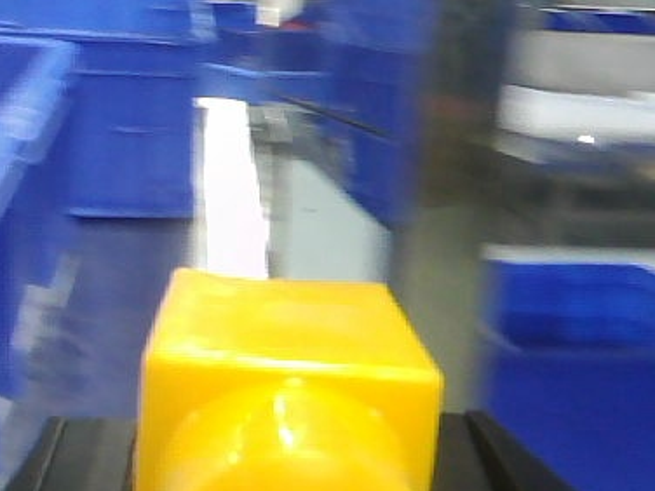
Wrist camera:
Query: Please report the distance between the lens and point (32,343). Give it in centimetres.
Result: 52.1 cm
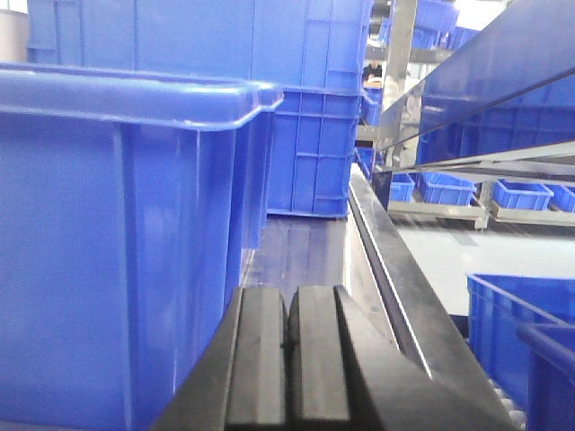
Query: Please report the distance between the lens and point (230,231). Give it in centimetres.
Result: 29.0 cm
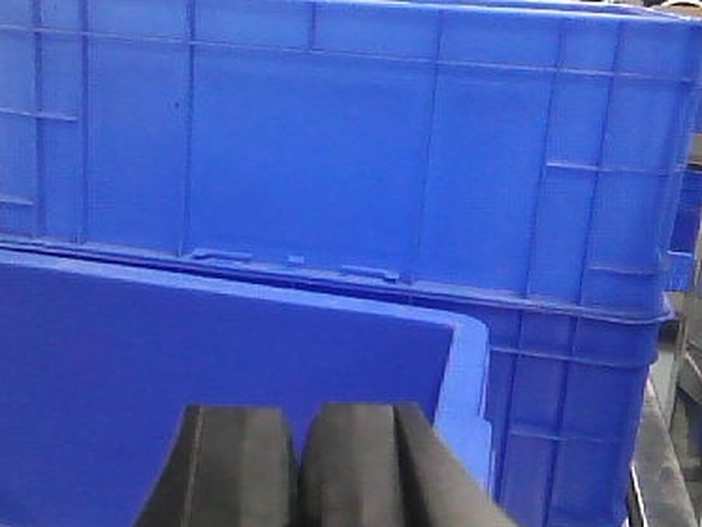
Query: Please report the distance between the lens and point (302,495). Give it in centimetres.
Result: 9.5 cm
